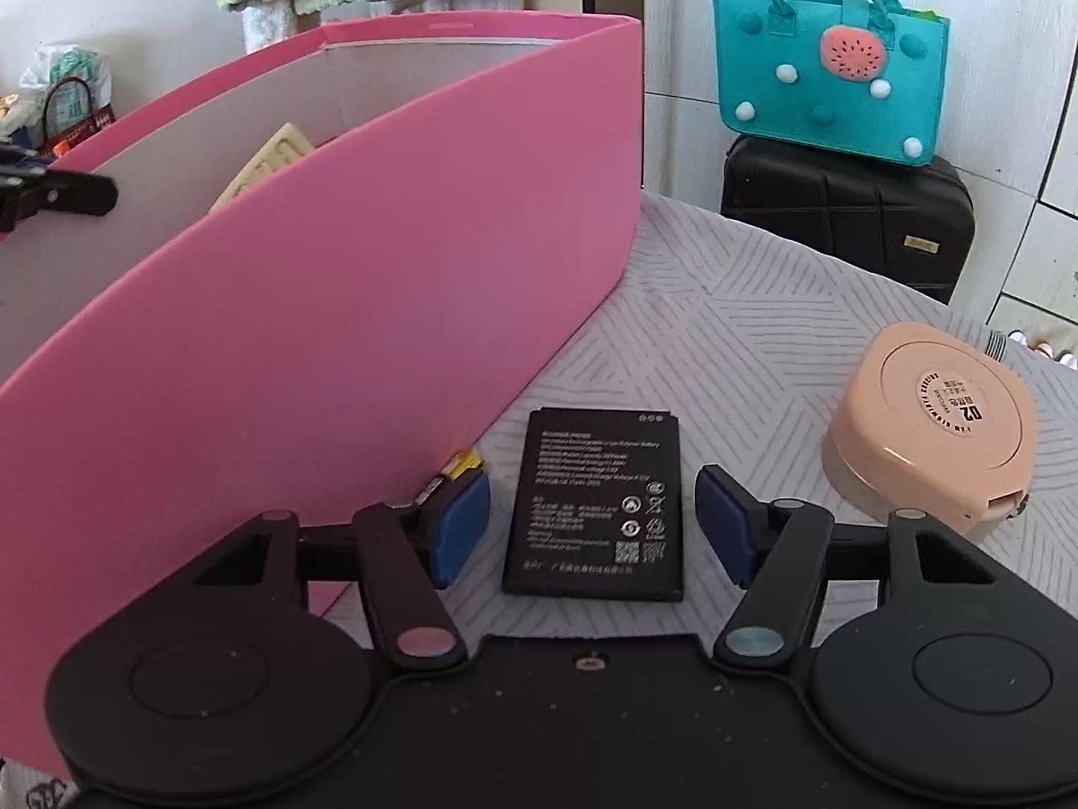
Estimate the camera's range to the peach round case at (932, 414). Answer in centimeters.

15.3

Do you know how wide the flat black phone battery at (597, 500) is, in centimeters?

5.0

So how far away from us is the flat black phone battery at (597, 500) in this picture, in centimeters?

16.1

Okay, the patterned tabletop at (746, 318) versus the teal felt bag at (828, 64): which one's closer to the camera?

patterned tabletop

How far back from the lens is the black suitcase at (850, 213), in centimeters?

66.4

